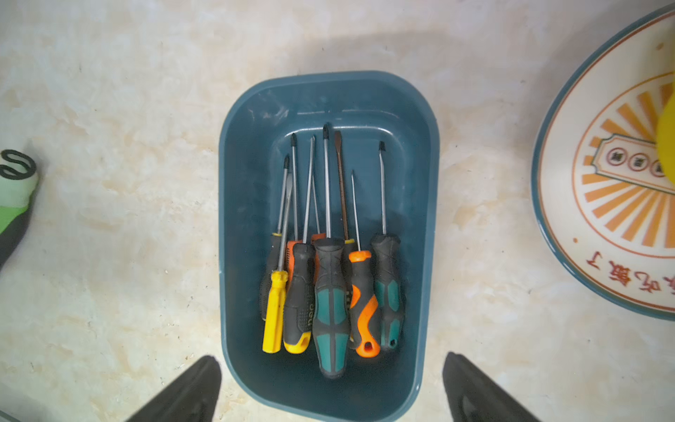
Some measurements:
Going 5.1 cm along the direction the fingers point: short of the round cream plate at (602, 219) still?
Yes
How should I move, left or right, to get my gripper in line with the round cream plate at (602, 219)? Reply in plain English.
My answer: right.
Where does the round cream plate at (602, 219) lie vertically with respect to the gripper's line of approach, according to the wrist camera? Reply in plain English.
1.1 cm up relative to the gripper axis.
